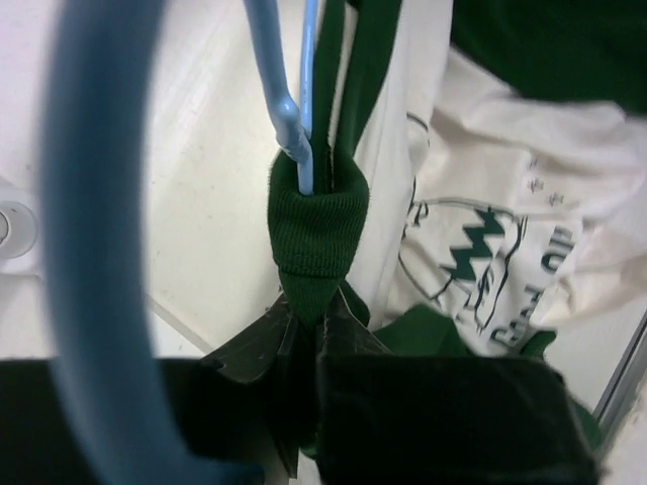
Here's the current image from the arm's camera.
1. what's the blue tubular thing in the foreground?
It's a blue clothes hanger.
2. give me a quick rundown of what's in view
A white and green shirt with a cartoon print is bunched up on a white surface. A blue hanger comes in from the top and left, with its tip at the shirt's green ribbed edge. The black gripper jaws are at the bottom, up against the green fabric.
3. How much distance lies between the ribbed collar located at x=315, y=227 and the spot at pixel x=28, y=432, point to point? Answer in cm. Roughly is fine. Tell me briefly.
Close to 9 centimetres.
4. In terms of distance to the camera, which is greater: the spot at pixel x=401, y=291 or the ribbed collar located at x=315, y=227? Tell me briefly.
The spot at pixel x=401, y=291.
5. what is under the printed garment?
a white surface
6. From where the camera sits, does the spot at pixel x=28, y=432 lie nearer than the spot at pixel x=387, y=147?
Yes
